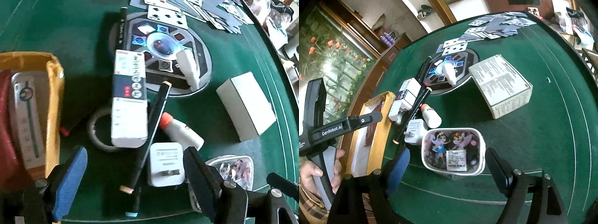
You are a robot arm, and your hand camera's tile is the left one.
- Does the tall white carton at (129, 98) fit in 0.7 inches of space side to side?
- no
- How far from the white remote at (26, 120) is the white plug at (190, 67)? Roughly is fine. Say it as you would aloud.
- nine inches
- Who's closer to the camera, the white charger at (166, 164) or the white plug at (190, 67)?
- the white charger
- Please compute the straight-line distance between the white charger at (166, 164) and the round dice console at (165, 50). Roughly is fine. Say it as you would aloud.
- eight inches
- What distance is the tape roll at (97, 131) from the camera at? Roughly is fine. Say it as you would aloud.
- eight inches
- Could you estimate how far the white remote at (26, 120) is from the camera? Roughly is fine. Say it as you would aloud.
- seven inches
